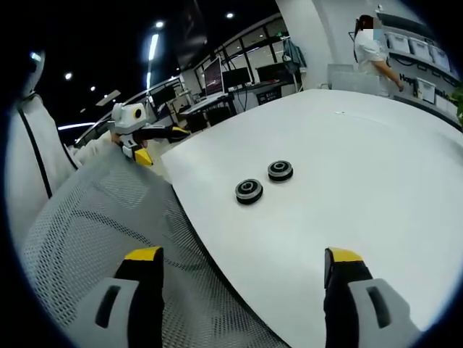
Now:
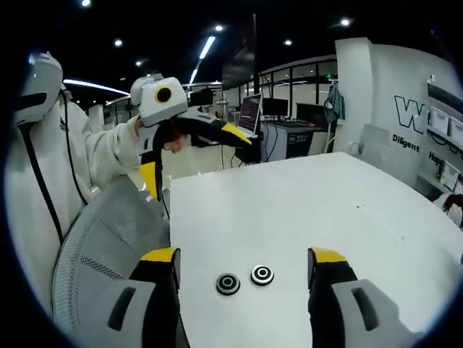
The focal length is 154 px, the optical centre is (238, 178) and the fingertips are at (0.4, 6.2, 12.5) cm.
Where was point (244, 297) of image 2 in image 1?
[270, 197]
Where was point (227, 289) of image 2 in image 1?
[249, 193]
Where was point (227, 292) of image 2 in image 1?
[250, 197]
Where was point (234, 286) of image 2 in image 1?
[256, 188]
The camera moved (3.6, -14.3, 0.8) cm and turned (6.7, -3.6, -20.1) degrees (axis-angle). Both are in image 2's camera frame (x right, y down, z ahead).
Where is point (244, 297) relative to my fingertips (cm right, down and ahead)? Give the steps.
In image 1: (270, 197)
Lens distortion: too large to triangulate
Depth by eye: about 21.9 cm
Right of the camera: about 1.0 cm
Down from the camera: about 21.8 cm
Offset = (right, down, depth) - fingertips = (1.0, 21.8, 21.9) - (0.4, 6.2, 12.5) = (0.6, 15.6, 9.4) cm
Between the fingers? no
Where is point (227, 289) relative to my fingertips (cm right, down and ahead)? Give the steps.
In image 1: (249, 193)
Lens distortion: too large to triangulate
Depth by eye: about 22.0 cm
Right of the camera: about -1.9 cm
Down from the camera: about 19.7 cm
Offset = (right, down, depth) - fingertips = (-1.9, 19.7, 22.0) - (0.4, 6.2, 12.5) = (-2.3, 13.5, 9.5) cm
Between the fingers? no
